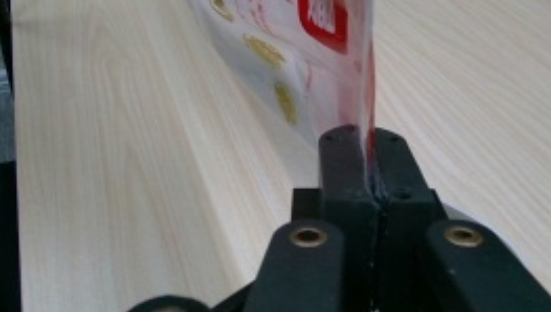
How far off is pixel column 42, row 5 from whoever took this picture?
43.7 centimetres.

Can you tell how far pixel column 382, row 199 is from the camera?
8.2 centimetres.

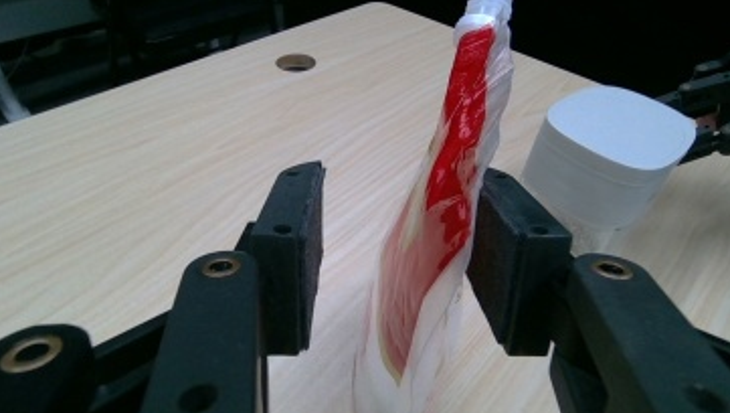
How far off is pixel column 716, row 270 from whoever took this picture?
33.7 centimetres.

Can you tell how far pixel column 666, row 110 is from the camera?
27.4 centimetres.

